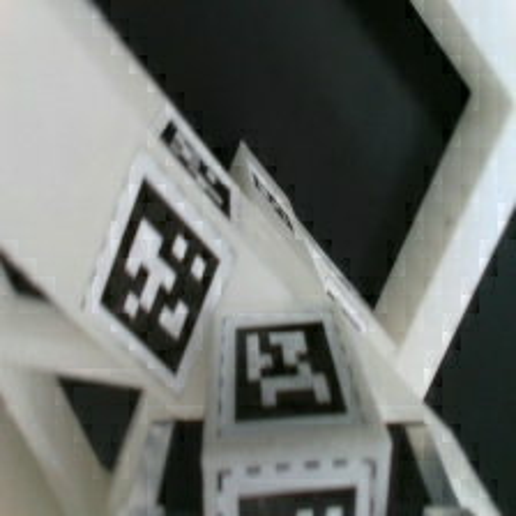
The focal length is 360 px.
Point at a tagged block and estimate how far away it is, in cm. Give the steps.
Pixel: (293, 422)
Edge pixels: (208, 413), (376, 413)
Size in the image = 376 - 208 = 168 px
Physical size ≈ 2.9 cm
Distance from the camera = focal length * physical size / size in the image = 360 * 2.9 / 168 = 6.2 cm
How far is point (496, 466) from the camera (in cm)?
22.6
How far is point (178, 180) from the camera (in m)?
0.082
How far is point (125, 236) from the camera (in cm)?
8.3
